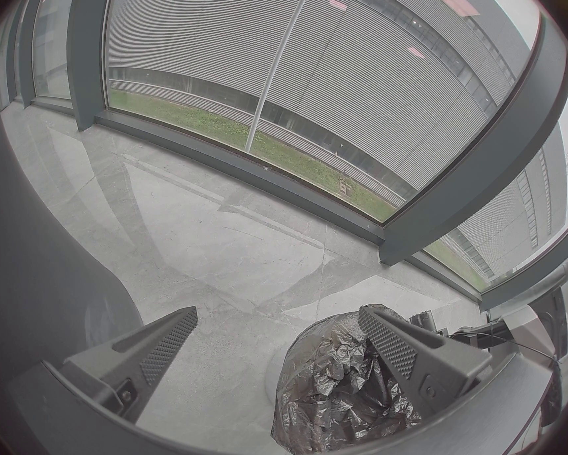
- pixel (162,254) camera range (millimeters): 343
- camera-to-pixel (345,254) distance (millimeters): 575
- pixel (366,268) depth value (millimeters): 575
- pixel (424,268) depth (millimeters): 707
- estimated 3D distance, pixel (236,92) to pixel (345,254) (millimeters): 623
